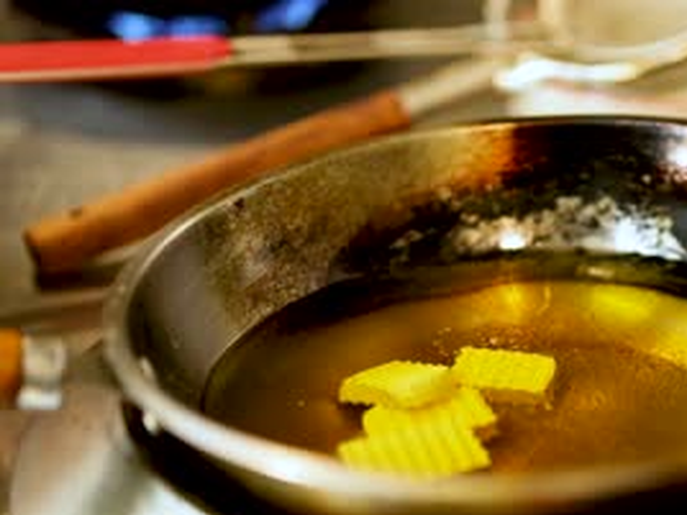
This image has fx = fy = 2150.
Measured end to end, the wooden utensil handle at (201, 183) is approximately 18.5 centimetres.
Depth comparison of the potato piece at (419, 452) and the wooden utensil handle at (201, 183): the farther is the wooden utensil handle.
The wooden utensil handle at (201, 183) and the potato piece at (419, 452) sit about 29.9 centimetres from each other.
